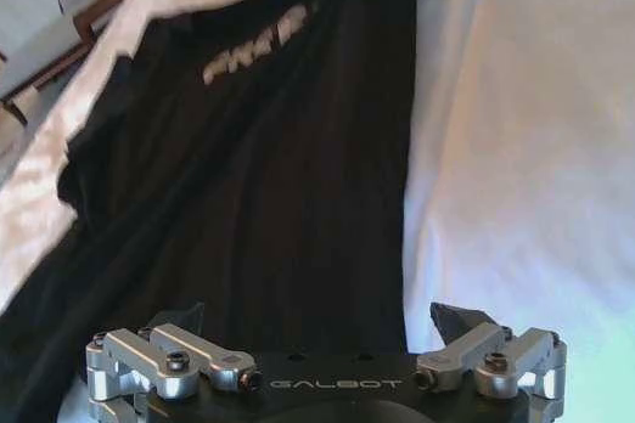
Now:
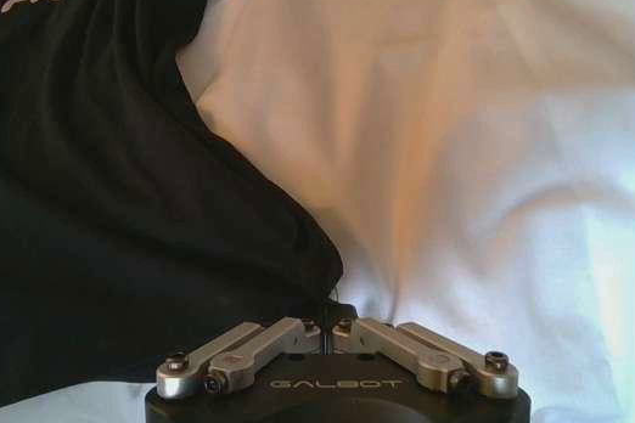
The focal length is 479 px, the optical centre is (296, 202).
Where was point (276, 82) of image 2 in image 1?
[530, 132]
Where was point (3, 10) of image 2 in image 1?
[206, 83]
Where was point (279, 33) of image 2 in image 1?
[517, 83]
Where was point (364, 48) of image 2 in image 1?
[625, 91]
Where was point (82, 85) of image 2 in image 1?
[319, 146]
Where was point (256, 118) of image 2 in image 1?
[518, 169]
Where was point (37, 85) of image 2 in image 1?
[271, 148]
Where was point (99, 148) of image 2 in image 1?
[357, 205]
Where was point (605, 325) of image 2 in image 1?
out of view
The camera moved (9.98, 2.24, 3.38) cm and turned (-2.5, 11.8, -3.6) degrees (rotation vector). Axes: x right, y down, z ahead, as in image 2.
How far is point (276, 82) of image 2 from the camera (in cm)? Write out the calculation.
Same point in image 1: (530, 132)
Lens distortion: small
Without the rotation = (530, 132) rotated by (2.5, -11.8, 3.6) degrees = (423, 127)
Disparity in x = 423 - 276 = 147 px
Pixels from centre = 423 - 296 = 127 px
Depth = (focal length * move right - pixels from centre * move ahead) / disparity = (479 * 9.98 - 127 * 3.38) / 147 = (4780.42 - 429.26) / 147 = 4351.16 / 147 = 29.6 cm
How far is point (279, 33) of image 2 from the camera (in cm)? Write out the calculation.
Same point in image 1: (517, 83)
Lens distortion: small
Without the rotation = (517, 83) rotated by (2.5, -11.8, 3.6) degrees = (415, 80)
Disparity in x = 415 - 279 = 136 px
Pixels from centre = 415 - 296 = 119 px
Depth = (focal length * move right - pixels from centre * move ahead) / disparity = (479 * 9.98 - 119 * 3.38) / 136 = (4780.42 - 402.22) / 136 = 4378.2 / 136 = 32.2 cm
